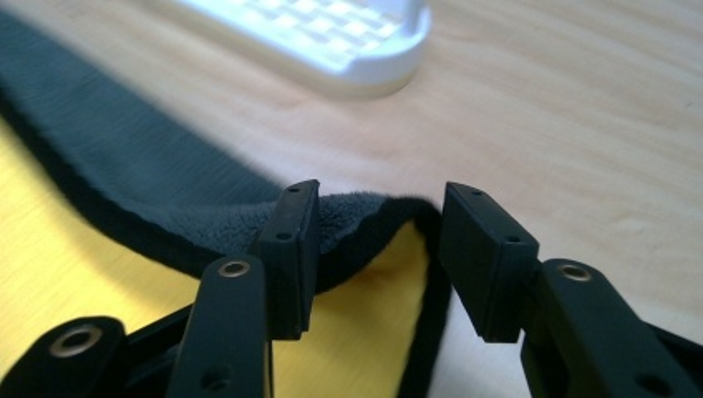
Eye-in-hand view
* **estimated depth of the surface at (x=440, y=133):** 17.0 cm
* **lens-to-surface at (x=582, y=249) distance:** 14.5 cm
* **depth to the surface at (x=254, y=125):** 16.3 cm
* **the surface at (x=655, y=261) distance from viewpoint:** 14.5 cm
